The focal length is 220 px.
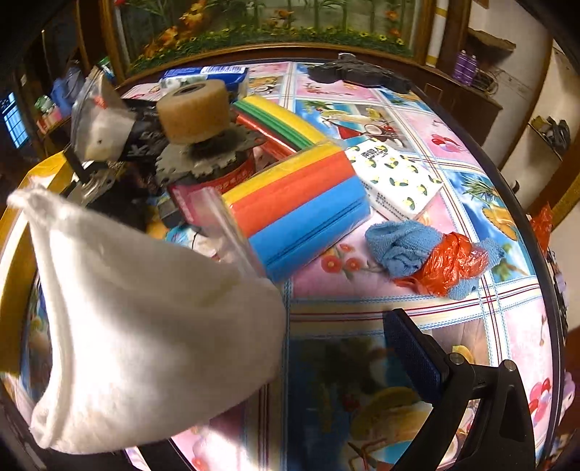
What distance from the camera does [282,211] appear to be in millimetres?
93

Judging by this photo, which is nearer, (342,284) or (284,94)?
(342,284)

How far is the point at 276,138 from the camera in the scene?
0.389 ft

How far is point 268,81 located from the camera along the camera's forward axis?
288mm

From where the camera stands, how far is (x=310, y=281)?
0.120m

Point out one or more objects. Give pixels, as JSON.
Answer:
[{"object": "white sock", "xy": [145, 312]}, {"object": "lemon-print tissue pack", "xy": [395, 178]}, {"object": "orange bag", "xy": [448, 264]}]

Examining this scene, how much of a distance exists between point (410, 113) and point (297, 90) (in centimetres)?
16.2

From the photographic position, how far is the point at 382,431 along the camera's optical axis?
0.076 meters

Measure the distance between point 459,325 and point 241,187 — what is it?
0.134 metres

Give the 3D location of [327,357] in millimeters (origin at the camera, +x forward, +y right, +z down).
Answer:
(100, 16, 54)

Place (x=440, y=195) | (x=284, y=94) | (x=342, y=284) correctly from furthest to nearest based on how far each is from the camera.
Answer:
(x=284, y=94)
(x=440, y=195)
(x=342, y=284)

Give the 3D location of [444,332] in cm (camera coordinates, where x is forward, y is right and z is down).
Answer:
(9.4, 8.1, 4.5)

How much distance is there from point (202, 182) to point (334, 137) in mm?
149

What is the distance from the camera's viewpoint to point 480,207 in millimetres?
141

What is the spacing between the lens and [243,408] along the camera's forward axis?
85mm

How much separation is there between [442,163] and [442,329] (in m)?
0.161

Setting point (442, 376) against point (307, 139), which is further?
point (307, 139)

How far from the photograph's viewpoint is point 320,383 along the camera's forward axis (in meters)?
0.093
